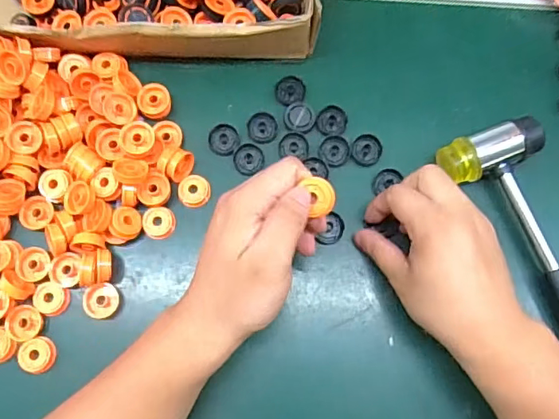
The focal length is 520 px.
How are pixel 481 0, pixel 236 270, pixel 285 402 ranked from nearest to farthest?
pixel 236 270
pixel 285 402
pixel 481 0

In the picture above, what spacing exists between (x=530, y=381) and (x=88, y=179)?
33.5 centimetres

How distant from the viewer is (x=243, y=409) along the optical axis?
1.237ft

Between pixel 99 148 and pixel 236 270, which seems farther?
pixel 99 148

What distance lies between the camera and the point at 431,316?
345 millimetres

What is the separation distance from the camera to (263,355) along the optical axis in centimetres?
38.9

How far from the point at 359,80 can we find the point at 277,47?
7.6cm

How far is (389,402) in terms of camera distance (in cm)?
38.9

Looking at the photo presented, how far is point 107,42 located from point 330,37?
0.620 feet

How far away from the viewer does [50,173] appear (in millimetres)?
404

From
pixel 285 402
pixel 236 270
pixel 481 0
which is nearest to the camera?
pixel 236 270

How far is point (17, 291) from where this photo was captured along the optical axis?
1.253ft

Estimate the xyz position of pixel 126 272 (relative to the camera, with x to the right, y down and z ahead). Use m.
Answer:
(-0.120, 0.049, 0.408)

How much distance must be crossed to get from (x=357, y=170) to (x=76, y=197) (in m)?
0.219

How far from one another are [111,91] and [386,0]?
0.257 m

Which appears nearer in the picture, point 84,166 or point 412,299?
point 412,299

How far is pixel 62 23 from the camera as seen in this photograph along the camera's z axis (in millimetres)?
421

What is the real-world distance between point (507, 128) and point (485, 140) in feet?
0.063

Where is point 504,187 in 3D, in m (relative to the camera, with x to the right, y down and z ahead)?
(0.175, -0.017, 0.406)

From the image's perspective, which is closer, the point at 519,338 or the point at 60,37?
the point at 519,338

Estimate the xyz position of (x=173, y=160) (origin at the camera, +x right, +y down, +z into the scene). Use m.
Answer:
(-0.081, -0.037, 0.400)

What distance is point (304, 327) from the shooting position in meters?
0.397

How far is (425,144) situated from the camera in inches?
16.74
